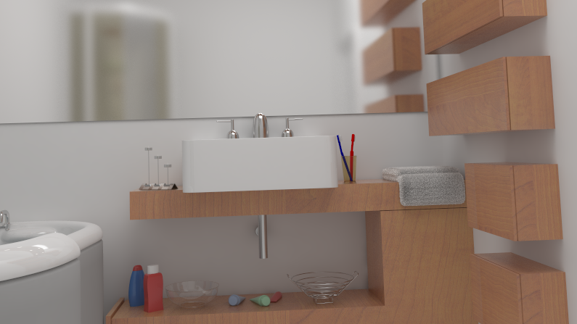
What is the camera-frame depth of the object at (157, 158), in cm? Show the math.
Opposite edges: (149, 147), (149, 190)
Actual span parallel to the image plane ≈ 19.7 cm
Span in pixels = 190 - 147 = 43 px
Focal length ≈ 640 px
Depth = focal length * actual span / span in pixels = 640 * 19.7 / 43 = 293.2 cm
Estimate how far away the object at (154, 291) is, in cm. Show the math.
Opposite edges: (153, 264), (153, 311)
Actual span parallel to the image plane ≈ 21.1 cm
Span in pixels = 311 - 264 = 47 px
Depth = focal length * actual span / span in pixels = 640 * 21.1 / 47 = 287.3 cm
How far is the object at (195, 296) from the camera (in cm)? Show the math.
Opposite edges: (166, 291), (217, 291)
Actual span parallel to the image plane ≈ 23.4 cm
Span in pixels = 217 - 166 = 51 px
Depth = focal length * actual span / span in pixels = 640 * 23.4 / 51 = 293.6 cm
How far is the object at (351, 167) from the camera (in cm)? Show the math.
Opposite edges: (349, 155), (347, 183)
Actual span parallel to the image plane ≈ 13.5 cm
Span in pixels = sqrt((349 - 347)^2 + (183 - 155)^2) = 28 px
Depth = focal length * actual span / span in pixels = 640 * 13.5 / 28 = 308.6 cm
